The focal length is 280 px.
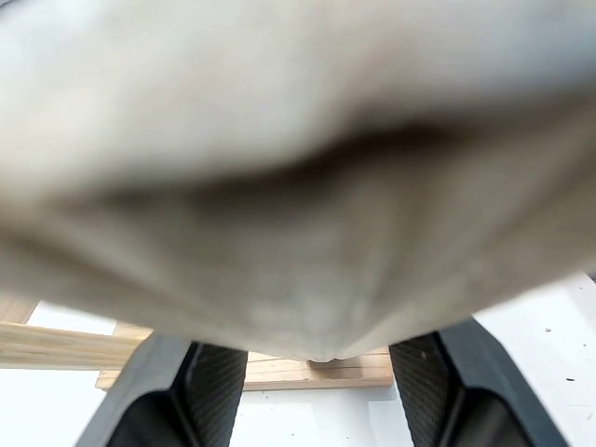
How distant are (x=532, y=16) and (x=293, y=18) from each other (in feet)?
0.160

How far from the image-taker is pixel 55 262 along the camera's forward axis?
6.1 cm

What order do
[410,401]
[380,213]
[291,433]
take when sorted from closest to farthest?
[380,213] → [410,401] → [291,433]

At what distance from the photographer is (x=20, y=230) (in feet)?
0.204

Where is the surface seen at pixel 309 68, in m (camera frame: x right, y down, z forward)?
(0.000, -0.036, 0.059)

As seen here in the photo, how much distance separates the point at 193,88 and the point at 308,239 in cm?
4.6

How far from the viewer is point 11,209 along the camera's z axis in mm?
63

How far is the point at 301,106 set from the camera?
0.056m

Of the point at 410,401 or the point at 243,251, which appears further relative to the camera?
the point at 410,401

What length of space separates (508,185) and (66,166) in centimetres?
9.0

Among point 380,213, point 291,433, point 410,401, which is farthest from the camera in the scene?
point 291,433

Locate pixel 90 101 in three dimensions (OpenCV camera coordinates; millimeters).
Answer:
(-53, -34, 69)

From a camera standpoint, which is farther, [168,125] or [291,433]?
[291,433]

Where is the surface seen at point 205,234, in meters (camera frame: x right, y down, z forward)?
(-0.019, -0.001, 0.052)

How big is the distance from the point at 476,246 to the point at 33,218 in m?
0.091

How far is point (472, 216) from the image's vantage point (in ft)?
0.152

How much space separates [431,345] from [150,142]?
7.4 cm

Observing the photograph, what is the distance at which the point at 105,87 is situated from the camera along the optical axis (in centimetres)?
7.0

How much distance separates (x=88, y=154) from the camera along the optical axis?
2.53 inches

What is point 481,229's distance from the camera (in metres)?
0.047

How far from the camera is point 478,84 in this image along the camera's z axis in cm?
5.1

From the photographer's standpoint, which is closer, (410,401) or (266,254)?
(266,254)

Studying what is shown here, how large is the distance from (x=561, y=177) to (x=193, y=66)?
77 millimetres
